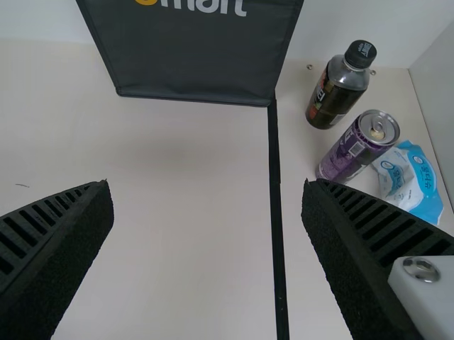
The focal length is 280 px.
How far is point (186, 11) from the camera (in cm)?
37.2
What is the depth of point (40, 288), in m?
0.067
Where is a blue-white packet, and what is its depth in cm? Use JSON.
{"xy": [407, 178], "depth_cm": 42.9}
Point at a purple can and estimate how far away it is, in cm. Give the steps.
Position in the image: (374, 131)
Edge pixels: (342, 135), (370, 163)
Apparent size = √((370 - 342)² + (163 - 135)²) = 40 px
Actual size ≈ 5.3 cm
Depth = focal length · actual size / apparent size = 280 · 5.3 / 40 = 37.1 cm
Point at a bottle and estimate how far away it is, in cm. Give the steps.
Position in the image: (344, 81)
Edge pixels: (321, 128), (364, 40)
Apparent size = √((364 - 321)² + (128 - 40)²) = 98 px
Actual size ≈ 16.2 cm
Depth = focal length · actual size / apparent size = 280 · 16.2 / 98 = 46.3 cm
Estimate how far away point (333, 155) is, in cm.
41.9
